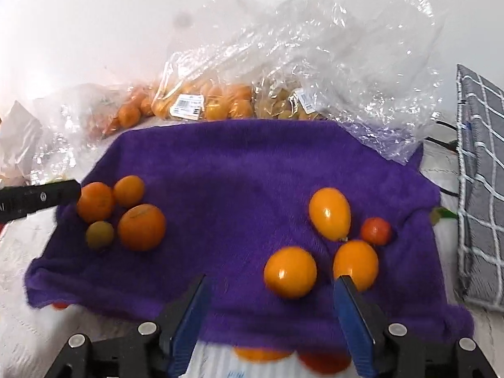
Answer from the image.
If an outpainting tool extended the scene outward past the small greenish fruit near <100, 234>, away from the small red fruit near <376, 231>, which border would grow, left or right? left
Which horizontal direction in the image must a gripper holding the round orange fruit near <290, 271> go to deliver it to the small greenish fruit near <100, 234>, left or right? left
